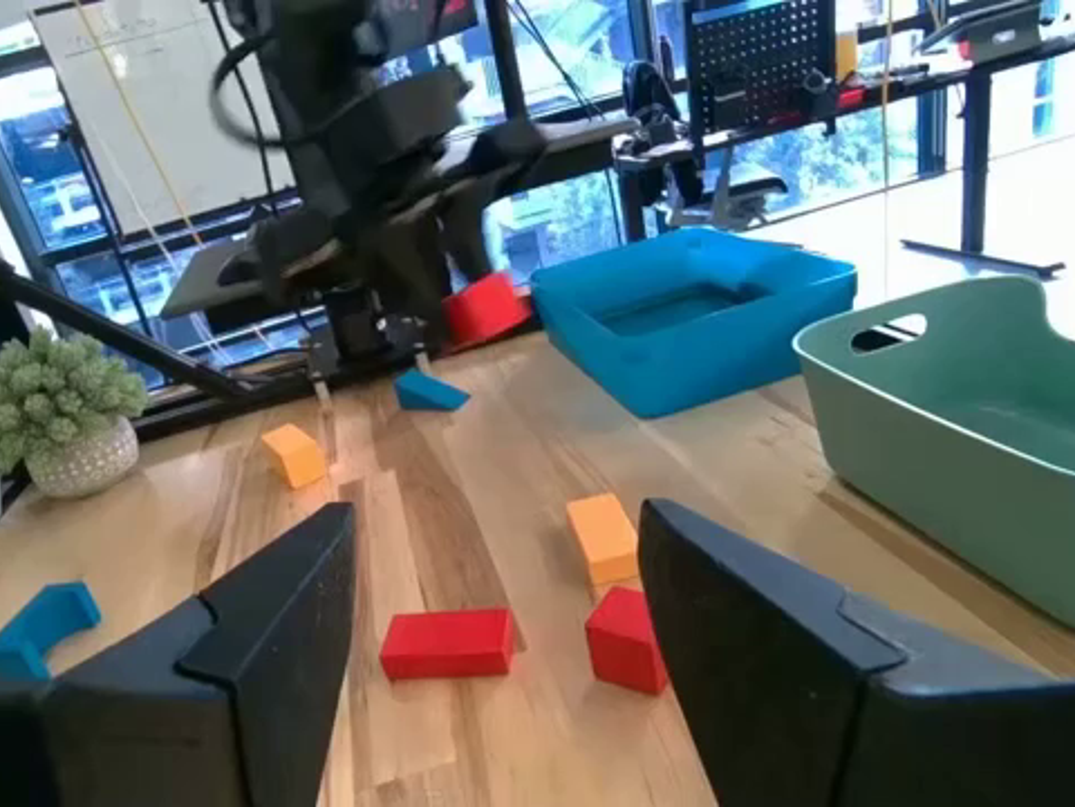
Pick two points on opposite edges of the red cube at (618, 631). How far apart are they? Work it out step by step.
Real span ≈ 4.1 cm
Opposite edges: (607, 592), (634, 689)
Apparent span = sqrt((634 - 607)^2 + (689 - 592)^2) = 101 px
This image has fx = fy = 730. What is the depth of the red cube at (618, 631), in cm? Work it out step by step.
Depth = focal length * real span / apparent span = 730 * 4.1 / 101 = 29.6 cm
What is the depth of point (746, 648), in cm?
7.6
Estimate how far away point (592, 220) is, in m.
3.069
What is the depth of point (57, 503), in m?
0.651
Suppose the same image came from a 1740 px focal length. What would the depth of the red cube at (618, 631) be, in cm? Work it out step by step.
Depth = focal length * real span / apparent span = 1740 * 4.1 / 101 = 70.6 cm
